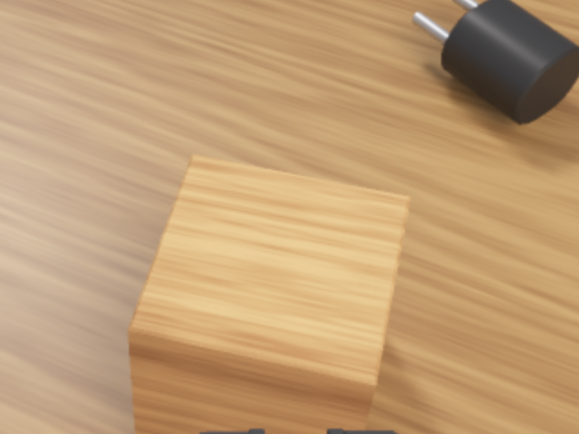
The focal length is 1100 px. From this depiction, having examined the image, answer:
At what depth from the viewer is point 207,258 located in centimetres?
24.9

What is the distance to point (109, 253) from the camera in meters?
0.316

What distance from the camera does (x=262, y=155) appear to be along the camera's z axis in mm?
346

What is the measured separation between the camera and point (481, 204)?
0.339 metres

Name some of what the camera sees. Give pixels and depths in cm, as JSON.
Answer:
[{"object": "plug", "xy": [507, 57], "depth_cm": 34.8}, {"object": "block", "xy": [264, 313], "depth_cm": 24.0}]

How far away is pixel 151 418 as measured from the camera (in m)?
0.263
